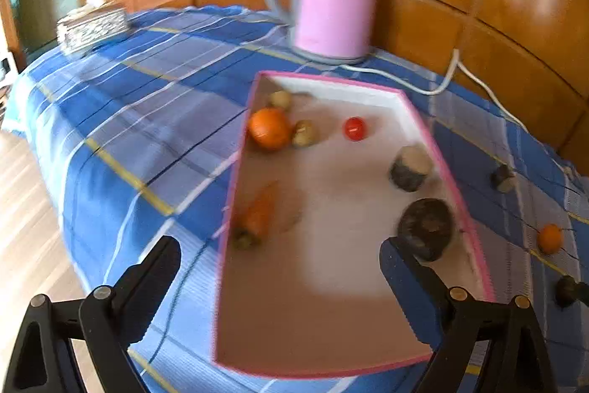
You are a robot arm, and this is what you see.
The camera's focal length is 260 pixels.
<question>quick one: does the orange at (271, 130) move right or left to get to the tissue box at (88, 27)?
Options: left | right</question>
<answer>left</answer>
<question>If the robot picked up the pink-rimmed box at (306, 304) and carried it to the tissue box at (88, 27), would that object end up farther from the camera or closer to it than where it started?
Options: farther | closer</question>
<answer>farther</answer>
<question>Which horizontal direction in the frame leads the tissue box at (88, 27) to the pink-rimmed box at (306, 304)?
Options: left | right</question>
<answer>right</answer>
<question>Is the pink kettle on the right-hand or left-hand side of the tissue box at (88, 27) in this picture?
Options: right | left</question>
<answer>right</answer>
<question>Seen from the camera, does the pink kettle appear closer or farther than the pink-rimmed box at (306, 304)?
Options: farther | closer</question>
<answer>farther</answer>
